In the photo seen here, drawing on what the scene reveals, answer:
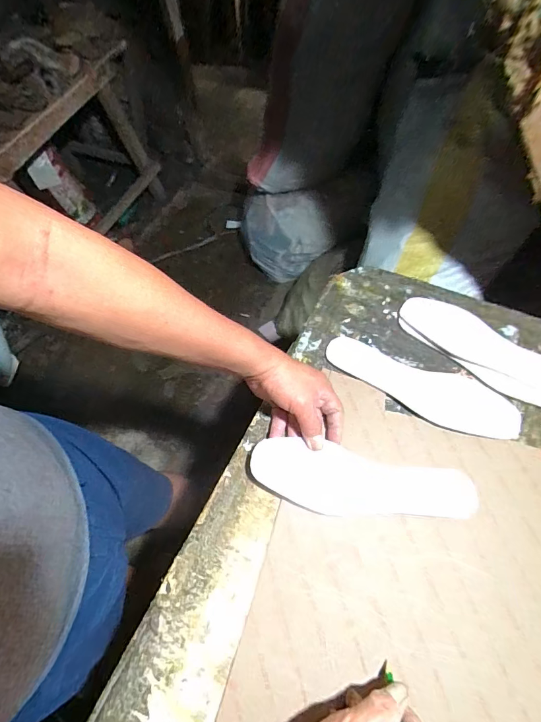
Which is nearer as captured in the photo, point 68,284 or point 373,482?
point 68,284

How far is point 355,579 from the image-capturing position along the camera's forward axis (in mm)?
389

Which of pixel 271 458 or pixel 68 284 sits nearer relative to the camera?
pixel 68 284

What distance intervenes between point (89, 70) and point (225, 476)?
1.53 m

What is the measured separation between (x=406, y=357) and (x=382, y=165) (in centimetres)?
87.0

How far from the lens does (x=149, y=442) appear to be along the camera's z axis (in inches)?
48.18

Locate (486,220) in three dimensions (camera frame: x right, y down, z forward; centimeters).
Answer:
(40.7, -26.4, 69.6)

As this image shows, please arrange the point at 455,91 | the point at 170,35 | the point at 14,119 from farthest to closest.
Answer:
the point at 170,35
the point at 14,119
the point at 455,91

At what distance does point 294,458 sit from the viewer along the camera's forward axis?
437 mm

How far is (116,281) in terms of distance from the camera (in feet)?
1.01

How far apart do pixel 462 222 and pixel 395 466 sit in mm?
546

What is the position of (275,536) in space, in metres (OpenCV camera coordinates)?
(0.006, 0.195, 0.412)

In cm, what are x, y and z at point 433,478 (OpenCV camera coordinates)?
(18.9, 13.6, 42.9)

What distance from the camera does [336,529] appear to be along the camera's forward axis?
0.41m

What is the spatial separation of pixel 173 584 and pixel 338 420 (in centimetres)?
25.6

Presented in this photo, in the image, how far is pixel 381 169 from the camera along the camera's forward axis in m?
1.14

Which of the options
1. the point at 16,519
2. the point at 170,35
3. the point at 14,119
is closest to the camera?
the point at 16,519

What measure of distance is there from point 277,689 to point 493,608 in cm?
22.7

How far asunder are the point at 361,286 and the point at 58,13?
66.18 inches

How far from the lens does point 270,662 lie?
36.0 cm

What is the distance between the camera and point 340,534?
1.328ft

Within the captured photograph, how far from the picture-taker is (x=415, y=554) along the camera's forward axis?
394mm

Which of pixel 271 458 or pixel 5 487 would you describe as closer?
pixel 5 487
